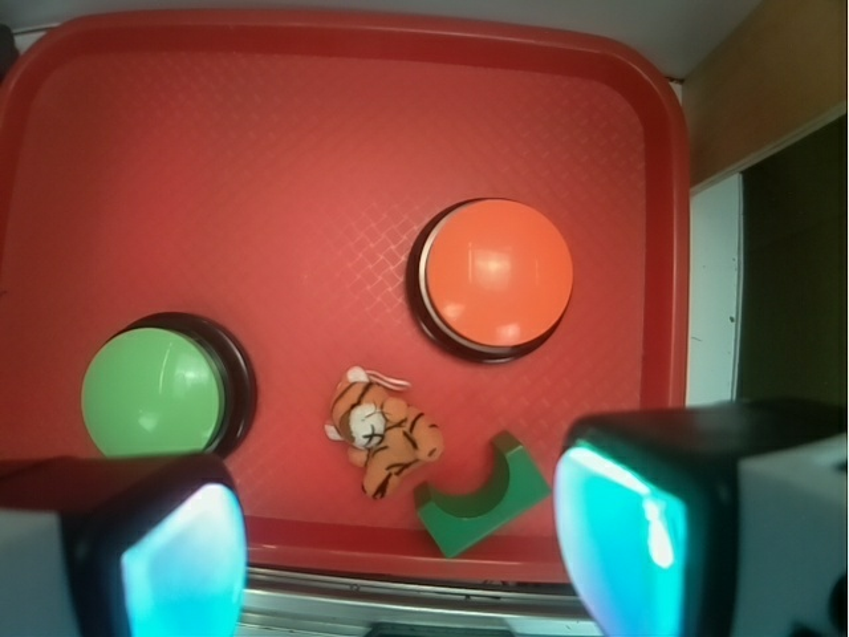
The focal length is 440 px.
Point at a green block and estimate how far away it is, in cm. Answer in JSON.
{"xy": [480, 495], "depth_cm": 22.6}
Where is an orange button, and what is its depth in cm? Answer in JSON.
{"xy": [500, 275], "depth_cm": 20.2}
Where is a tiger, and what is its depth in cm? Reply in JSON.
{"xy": [382, 430], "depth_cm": 21.0}
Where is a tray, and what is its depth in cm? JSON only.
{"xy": [333, 147], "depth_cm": 24.8}
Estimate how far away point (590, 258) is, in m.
0.247
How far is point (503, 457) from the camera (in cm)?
22.0
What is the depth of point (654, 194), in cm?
24.8
